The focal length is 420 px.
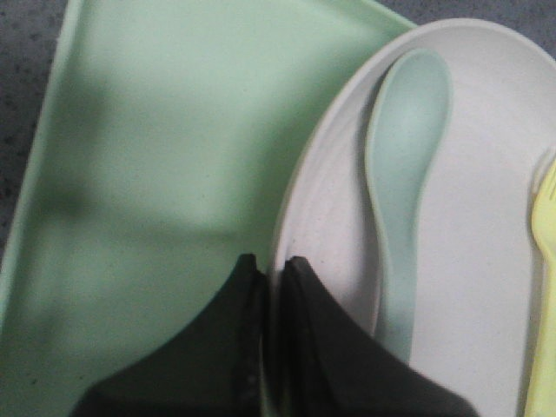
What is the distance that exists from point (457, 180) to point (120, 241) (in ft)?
0.471

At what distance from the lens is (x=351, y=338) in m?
0.081

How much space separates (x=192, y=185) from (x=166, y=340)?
0.047 metres

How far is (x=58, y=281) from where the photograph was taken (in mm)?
113

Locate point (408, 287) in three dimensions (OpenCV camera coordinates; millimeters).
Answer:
(51, 39, 169)

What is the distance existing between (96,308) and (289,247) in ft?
0.195

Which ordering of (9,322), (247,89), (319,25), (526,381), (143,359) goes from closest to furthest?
(143,359)
(9,322)
(247,89)
(319,25)
(526,381)

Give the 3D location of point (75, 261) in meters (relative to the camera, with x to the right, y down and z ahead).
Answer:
(-0.055, 0.020, 0.116)

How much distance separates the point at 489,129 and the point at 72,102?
176 millimetres

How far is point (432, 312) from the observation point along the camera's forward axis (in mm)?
177

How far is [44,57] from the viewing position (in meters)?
0.120

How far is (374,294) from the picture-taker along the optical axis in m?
0.161

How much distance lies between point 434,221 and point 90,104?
13.9cm

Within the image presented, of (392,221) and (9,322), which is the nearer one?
(9,322)

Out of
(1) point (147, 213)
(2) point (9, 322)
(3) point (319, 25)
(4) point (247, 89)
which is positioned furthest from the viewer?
(3) point (319, 25)

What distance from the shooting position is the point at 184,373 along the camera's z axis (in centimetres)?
6.4

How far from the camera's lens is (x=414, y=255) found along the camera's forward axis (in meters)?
0.173

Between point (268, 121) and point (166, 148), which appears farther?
point (268, 121)

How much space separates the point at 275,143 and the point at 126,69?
5.5cm

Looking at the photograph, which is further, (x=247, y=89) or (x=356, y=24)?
(x=356, y=24)

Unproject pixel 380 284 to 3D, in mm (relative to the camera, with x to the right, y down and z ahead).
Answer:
(39, 36, 163)

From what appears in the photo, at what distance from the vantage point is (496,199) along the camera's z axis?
0.202 metres

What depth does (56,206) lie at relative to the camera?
0.114 metres
